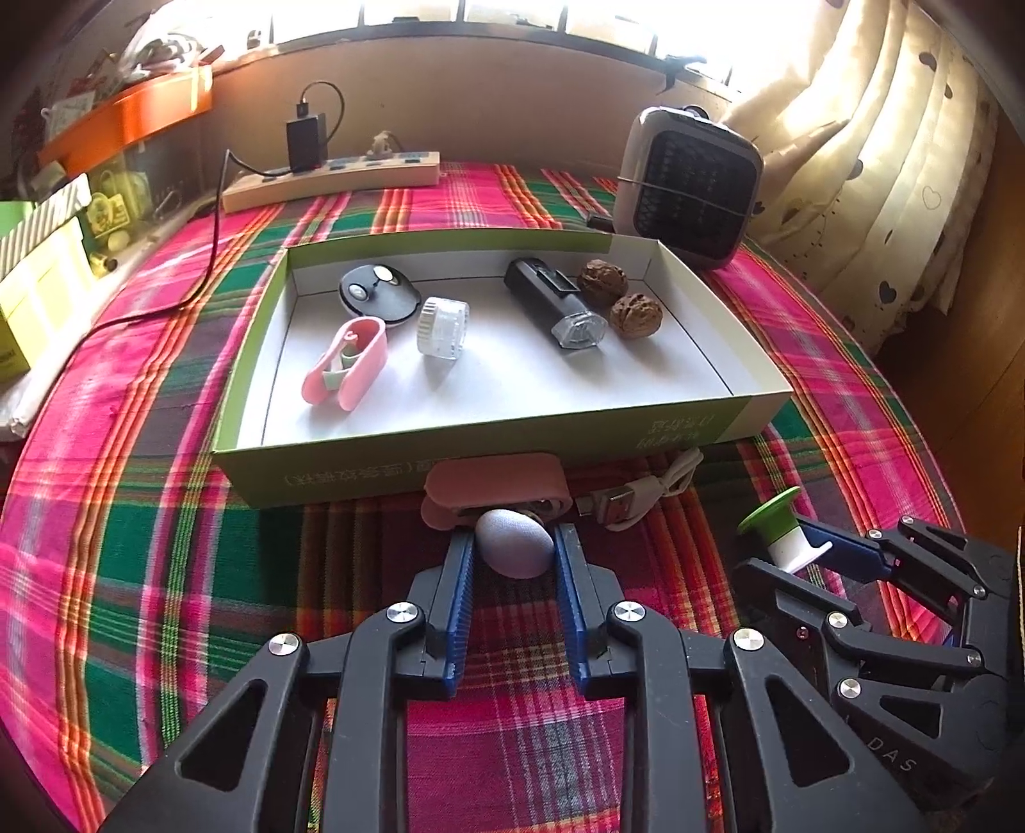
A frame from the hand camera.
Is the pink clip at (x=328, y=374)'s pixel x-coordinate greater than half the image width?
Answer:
no
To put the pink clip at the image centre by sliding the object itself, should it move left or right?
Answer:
right
